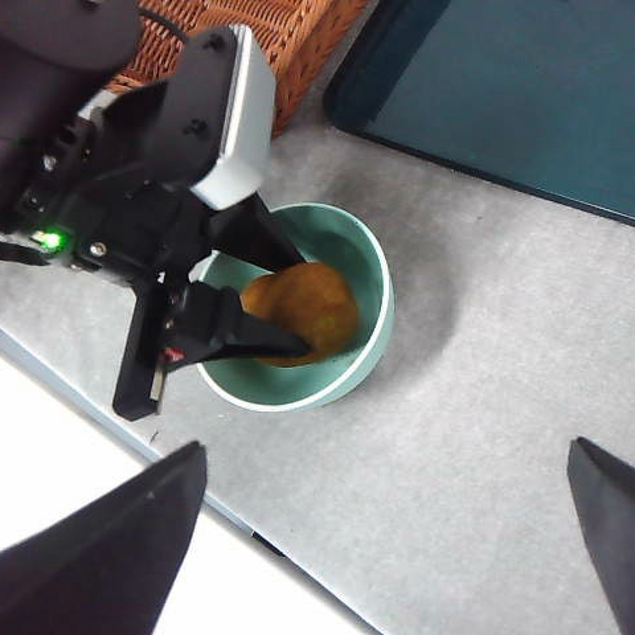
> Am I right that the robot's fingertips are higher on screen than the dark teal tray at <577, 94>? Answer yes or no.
no
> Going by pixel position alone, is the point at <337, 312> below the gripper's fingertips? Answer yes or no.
no
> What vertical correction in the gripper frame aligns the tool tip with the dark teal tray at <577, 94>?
6.6cm up
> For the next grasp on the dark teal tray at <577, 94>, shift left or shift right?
right
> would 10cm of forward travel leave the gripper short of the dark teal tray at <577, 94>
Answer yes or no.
yes
